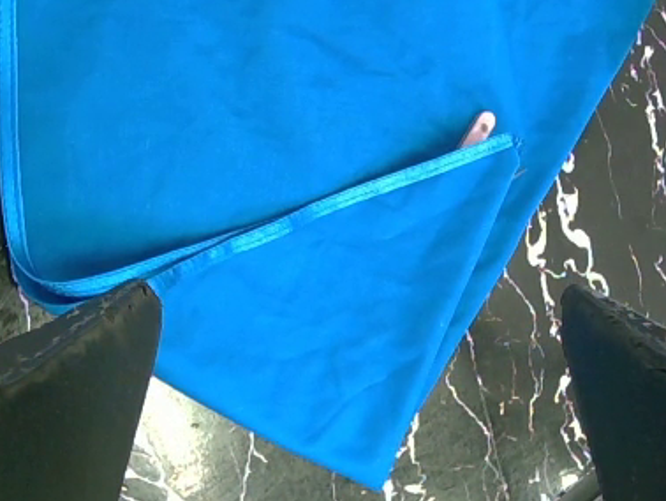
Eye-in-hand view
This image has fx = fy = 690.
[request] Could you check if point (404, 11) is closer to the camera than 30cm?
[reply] nope
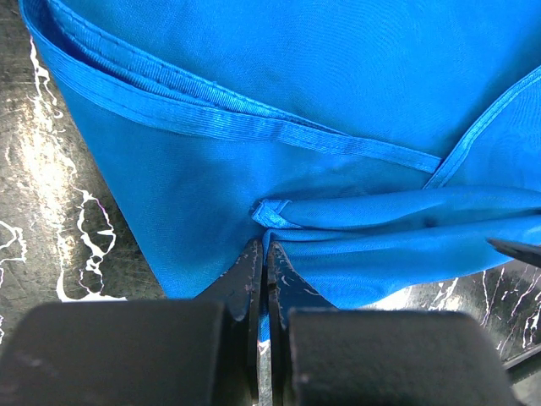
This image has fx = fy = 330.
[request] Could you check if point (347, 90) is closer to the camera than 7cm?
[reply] nope
